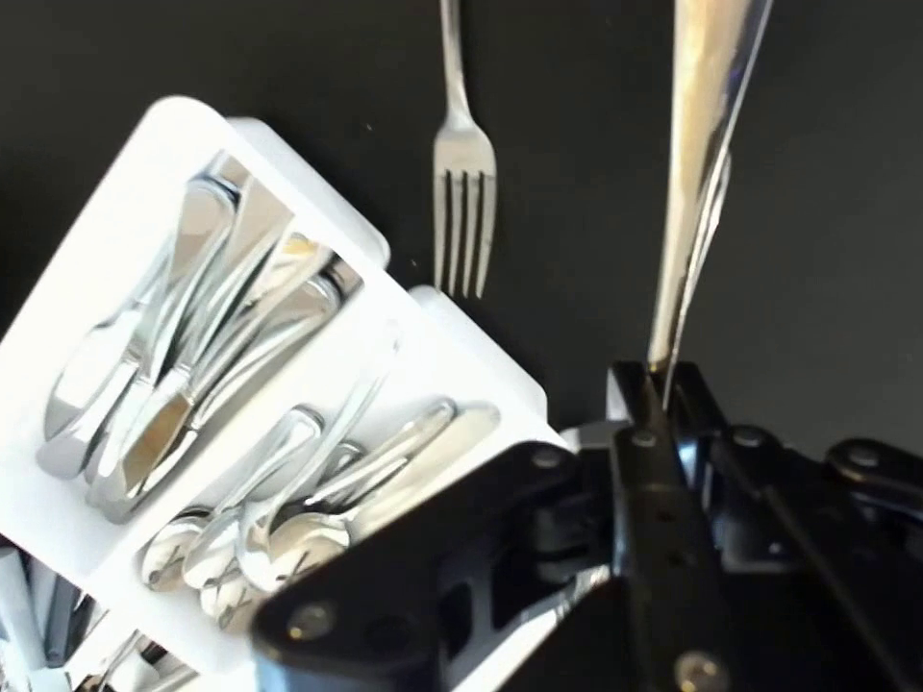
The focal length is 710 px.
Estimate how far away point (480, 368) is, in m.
0.270
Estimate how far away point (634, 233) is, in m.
0.271
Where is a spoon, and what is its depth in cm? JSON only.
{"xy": [286, 440], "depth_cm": 34.8}
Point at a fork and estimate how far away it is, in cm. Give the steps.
Position in the image: (462, 145)
Opposite edges: (435, 148), (492, 148)
Size in pixels = 492 - 435 = 57 px
Real size: about 2.3 cm
Distance from the camera = focal length * real size / size in pixels = 710 * 2.3 / 57 = 28.6 cm
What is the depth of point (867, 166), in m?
0.243
